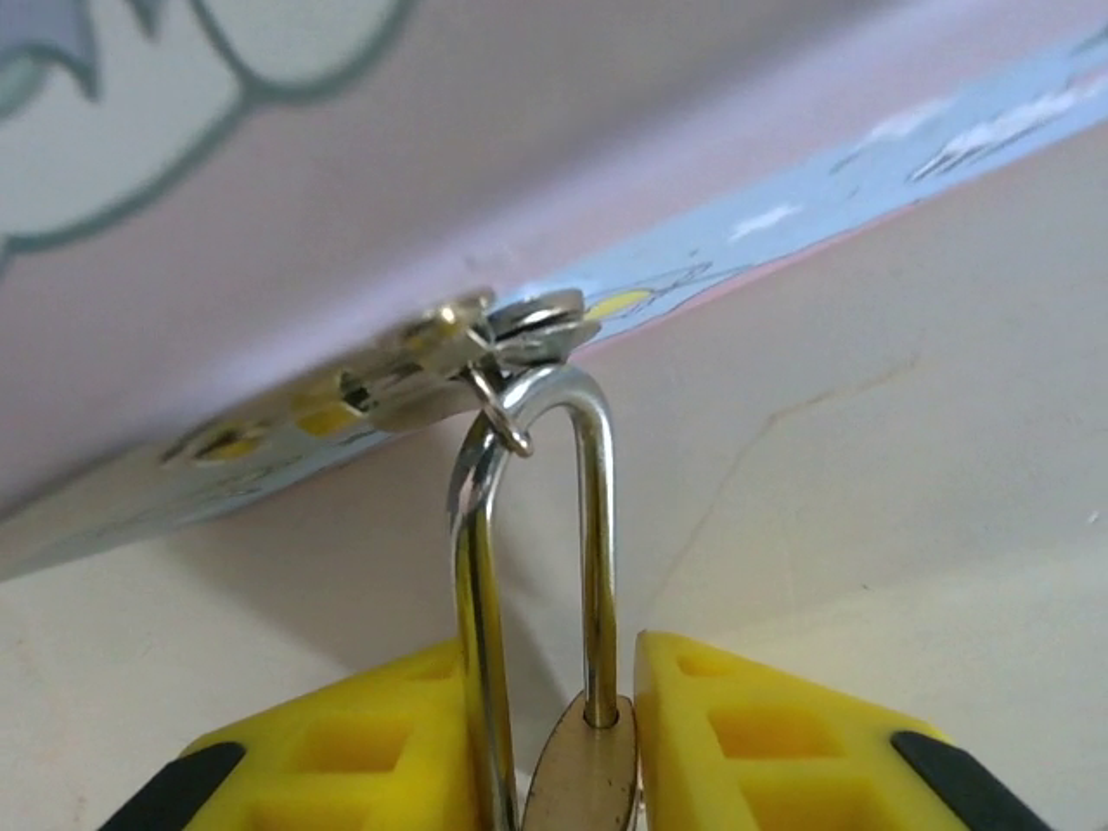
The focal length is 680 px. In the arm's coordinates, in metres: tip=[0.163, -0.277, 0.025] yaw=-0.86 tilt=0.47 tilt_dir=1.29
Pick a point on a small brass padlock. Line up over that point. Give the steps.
Small brass padlock: pixel (586, 774)
Going straight down, the gripper lands at: (566, 667)
Gap right in the picture ≈ 0.006 m
Gap up in the picture ≈ -0.009 m
Picture right, in the arm's axes = (cos(yaw), sin(yaw)) = (cos(-0.86), sin(-0.86)) = (0.652, -0.758)
Picture up, in the arm's axes = (-sin(yaw), cos(yaw)) = (0.758, 0.652)
Move = gap right × picture right + gap up × picture up = 0.006 × (0.652, -0.758) + (-0.009) × (0.758, 0.652) = (-0.003, -0.010) m
Goal = tip + move = (0.163, -0.277) + (-0.003, -0.010) = (0.160, -0.287) m
Length of the move = √((-0.003)² + (-0.010)²) = 0.010 m
Already lined up (within 0.02 m)? 0.010 < 0.02, so yes
